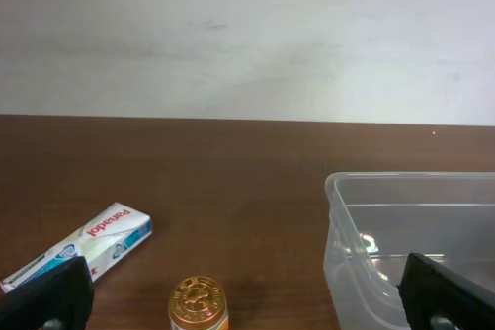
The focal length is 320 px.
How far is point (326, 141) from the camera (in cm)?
57.3
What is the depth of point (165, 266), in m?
0.314
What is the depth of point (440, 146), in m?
0.575
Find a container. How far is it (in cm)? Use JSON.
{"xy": [480, 220], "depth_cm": 31.3}
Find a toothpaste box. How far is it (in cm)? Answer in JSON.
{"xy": [103, 241], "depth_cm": 29.9}
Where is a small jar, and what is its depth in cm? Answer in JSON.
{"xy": [197, 307], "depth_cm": 21.9}
